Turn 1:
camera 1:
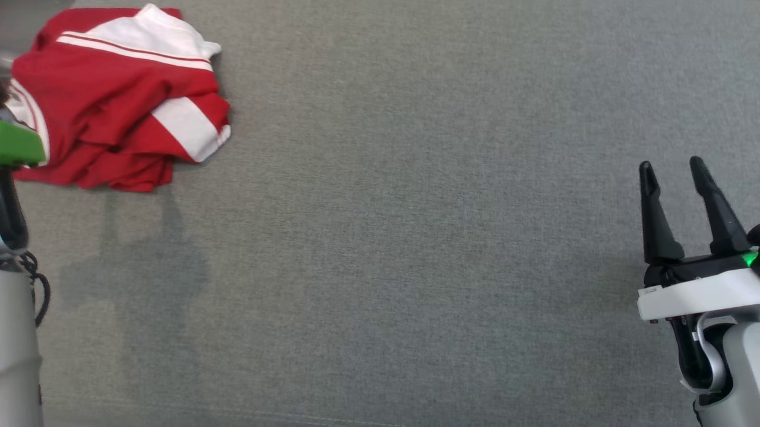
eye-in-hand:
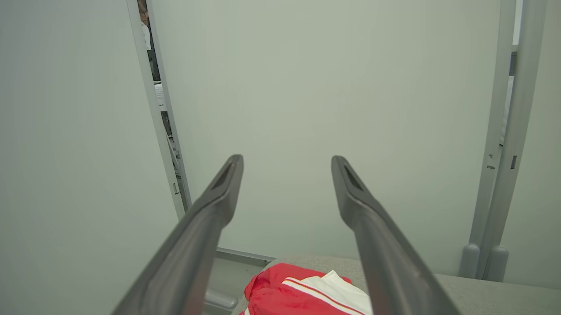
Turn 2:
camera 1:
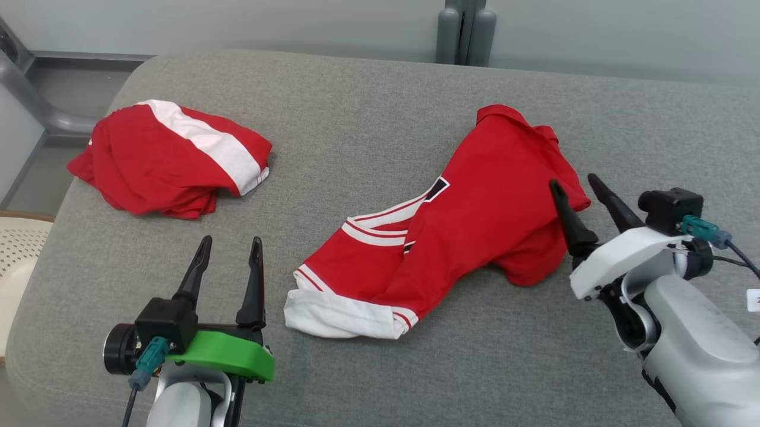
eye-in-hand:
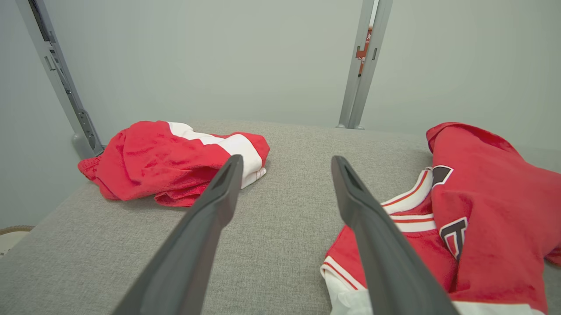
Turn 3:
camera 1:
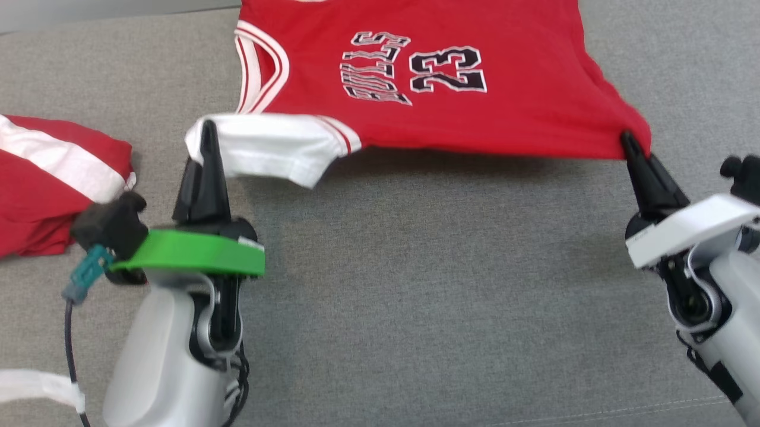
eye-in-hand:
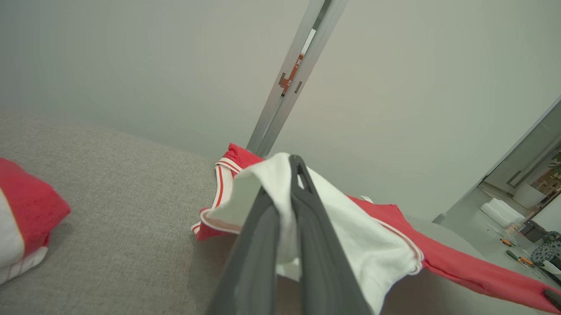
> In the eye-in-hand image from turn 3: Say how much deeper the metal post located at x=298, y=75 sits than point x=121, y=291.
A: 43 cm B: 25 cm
A: 43 cm
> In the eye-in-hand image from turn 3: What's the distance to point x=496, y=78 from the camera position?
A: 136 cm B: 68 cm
B: 68 cm
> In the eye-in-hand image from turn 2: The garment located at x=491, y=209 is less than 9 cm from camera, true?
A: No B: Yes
A: No
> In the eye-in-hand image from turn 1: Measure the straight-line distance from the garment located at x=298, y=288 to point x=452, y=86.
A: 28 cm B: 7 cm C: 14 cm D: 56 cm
D: 56 cm
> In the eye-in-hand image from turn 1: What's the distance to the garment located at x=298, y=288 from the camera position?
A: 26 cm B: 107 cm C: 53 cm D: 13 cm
A: 26 cm
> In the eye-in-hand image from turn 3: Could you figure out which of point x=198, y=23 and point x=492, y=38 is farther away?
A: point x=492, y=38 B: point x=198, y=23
A: point x=492, y=38
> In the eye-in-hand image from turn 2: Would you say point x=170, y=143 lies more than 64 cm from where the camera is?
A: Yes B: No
B: No
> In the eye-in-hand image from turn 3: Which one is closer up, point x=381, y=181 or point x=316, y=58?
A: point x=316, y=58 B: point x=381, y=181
A: point x=316, y=58
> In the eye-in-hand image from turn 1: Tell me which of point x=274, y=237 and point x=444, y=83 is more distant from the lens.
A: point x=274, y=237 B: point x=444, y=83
A: point x=274, y=237
